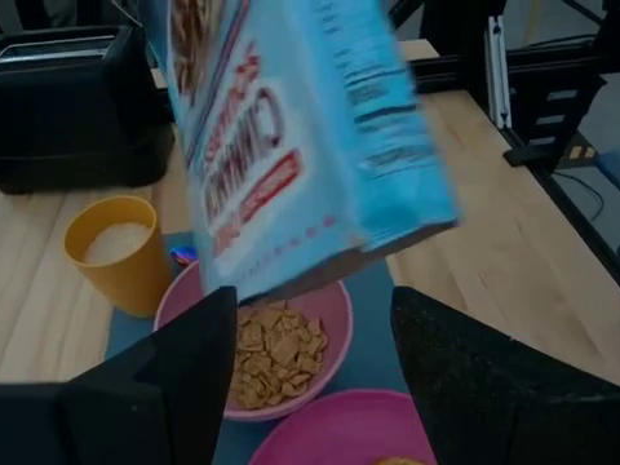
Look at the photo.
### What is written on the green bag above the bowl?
The bag is light blue; it says "Cinnamon".

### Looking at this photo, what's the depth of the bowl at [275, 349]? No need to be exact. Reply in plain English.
It's about 350 mm away.

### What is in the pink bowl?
Small brown cereal squares

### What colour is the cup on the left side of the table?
Yellow-orange

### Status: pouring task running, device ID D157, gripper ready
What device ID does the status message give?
D157

